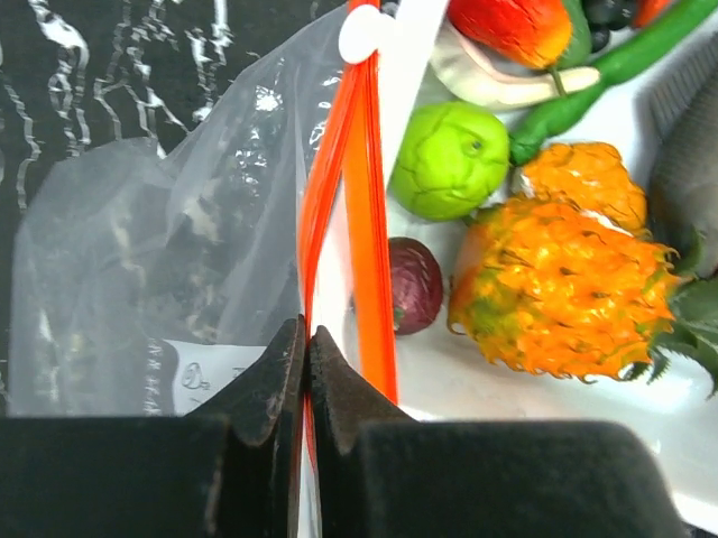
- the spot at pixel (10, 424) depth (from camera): 32 millimetres.
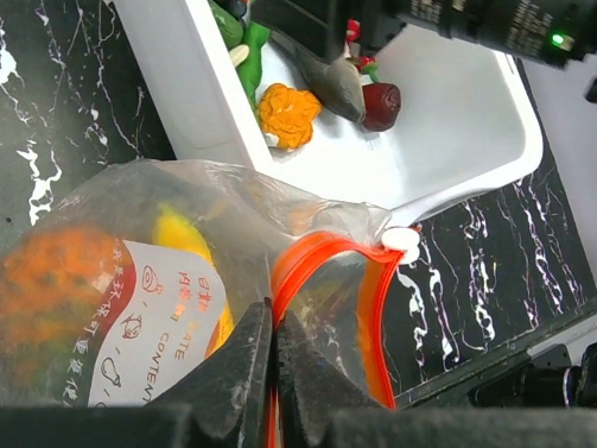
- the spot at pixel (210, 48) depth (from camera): 301 millimetres.
